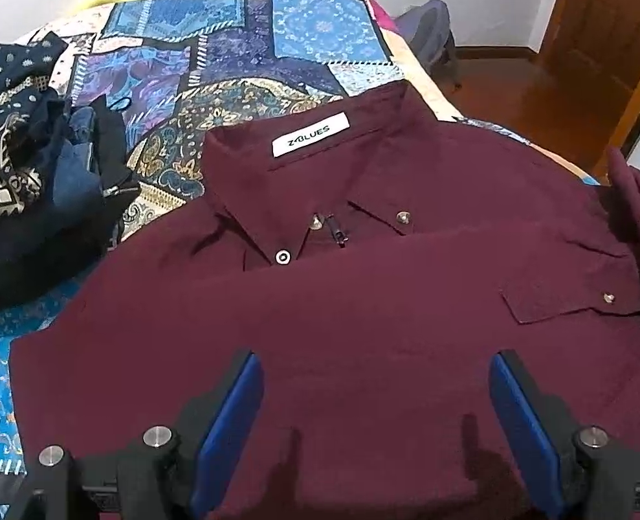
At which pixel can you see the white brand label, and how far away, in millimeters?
(311,135), 309 millimeters

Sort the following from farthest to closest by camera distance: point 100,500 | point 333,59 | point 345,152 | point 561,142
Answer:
point 561,142 > point 333,59 > point 345,152 > point 100,500

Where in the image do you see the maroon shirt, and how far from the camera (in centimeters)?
(376,331), 20.1 centimeters

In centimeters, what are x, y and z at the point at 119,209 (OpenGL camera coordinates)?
(-18.8, 4.5, -33.5)

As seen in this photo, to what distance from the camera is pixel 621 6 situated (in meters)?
1.15

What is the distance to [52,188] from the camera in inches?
10.22

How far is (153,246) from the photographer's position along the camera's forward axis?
0.28 metres

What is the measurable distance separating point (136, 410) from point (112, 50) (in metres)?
0.54

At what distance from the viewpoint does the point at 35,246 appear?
27.0cm

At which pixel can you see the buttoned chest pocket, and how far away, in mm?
(570, 302), 195 mm

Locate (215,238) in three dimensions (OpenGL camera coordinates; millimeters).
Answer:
(-76, 15, -282)

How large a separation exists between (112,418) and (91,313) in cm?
9.1

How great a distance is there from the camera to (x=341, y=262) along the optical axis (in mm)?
247

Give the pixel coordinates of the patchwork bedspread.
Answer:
(272, 39)

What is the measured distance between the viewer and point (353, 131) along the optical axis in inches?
11.90

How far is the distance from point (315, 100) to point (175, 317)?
0.746ft

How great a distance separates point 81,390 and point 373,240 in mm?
223

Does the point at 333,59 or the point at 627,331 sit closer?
the point at 627,331

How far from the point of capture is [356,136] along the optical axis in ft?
0.99

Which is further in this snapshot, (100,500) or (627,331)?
(627,331)

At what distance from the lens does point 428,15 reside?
122.5cm
